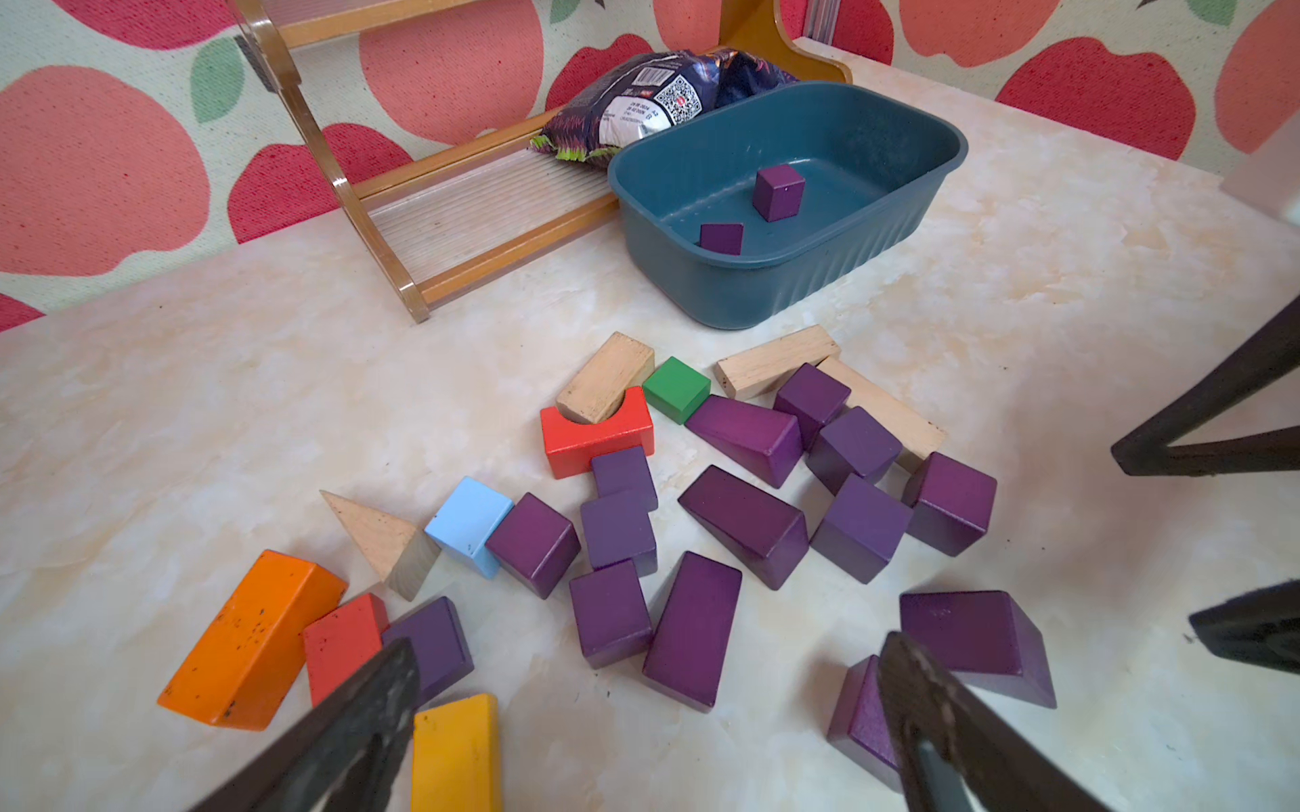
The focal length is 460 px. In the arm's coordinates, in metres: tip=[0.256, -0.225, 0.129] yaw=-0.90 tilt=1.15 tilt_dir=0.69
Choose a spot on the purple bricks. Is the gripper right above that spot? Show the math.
Purple bricks: at (745, 523)
Spot straight below the gripper: (655, 721)
Error right in the picture ≈ 0.044 m
Error up in the picture ≈ 0.072 m
Picture right, in the arm's axes = (cos(yaw), sin(yaw)) = (cos(-0.90), sin(-0.90)) = (0.622, -0.783)
Picture up, in the arm's axes = (-sin(yaw), cos(yaw)) = (0.783, 0.622)
Move = error right × picture right + error up × picture up = 0.044 × (0.622, -0.783) + 0.072 × (0.783, 0.622) = (0.084, 0.010) m
Target = tip + move = (0.256, -0.225) + (0.084, 0.010) = (0.340, -0.215) m
Length of the move = √(0.084² + 0.010²) = 0.085 m
Lined up (within 0.02 m)? 0.085 ≥ 0.02, so no
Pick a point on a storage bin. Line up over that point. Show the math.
Storage bin: at (774, 281)
Spot straight below the gripper: (655, 721)
Error right in the picture ≈ 0.076 m
Error up in the picture ≈ 0.204 m
Picture right, in the arm's axes = (cos(yaw), sin(yaw)) = (cos(-0.90), sin(-0.90)) = (0.622, -0.783)
Picture up, in the arm's axes = (-sin(yaw), cos(yaw)) = (0.783, 0.622)
Move = error right × picture right + error up × picture up = 0.076 × (0.622, -0.783) + 0.204 × (0.783, 0.622) = (0.207, 0.067) m
Target = tip + move = (0.256, -0.225) + (0.207, 0.067) = (0.463, -0.158) m
Length of the move = √(0.207² + 0.067²) = 0.218 m
Lined up to begin with (within 0.02 m)? 0.218 ≥ 0.02, so no
